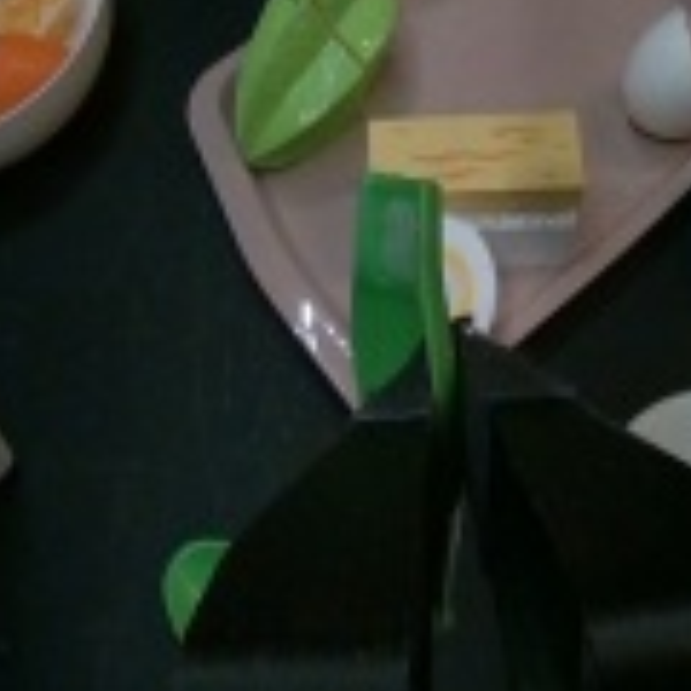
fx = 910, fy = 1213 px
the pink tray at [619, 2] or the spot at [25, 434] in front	spot at [25, 434]
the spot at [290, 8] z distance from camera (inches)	13.0
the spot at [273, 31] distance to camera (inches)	13.0
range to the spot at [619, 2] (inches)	14.5
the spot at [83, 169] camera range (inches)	14.1
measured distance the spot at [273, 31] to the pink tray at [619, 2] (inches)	5.9
